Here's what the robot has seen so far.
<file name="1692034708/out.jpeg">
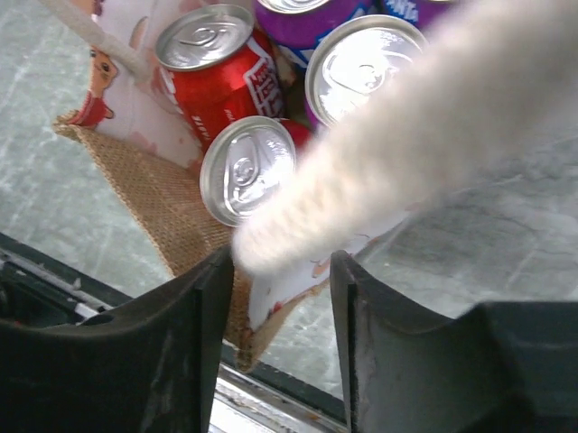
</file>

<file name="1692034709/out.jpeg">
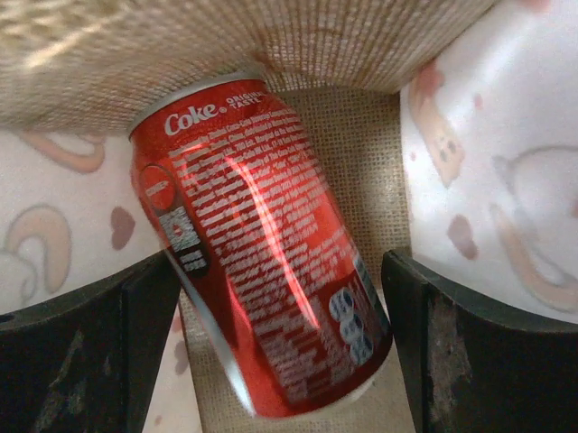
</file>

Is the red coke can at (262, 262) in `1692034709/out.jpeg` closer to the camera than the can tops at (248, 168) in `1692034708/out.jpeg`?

yes

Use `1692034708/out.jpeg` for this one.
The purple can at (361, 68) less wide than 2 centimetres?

no

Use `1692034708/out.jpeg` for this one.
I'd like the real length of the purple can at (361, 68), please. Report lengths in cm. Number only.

5.1

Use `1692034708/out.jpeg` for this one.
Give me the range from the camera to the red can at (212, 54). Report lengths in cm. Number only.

17.2

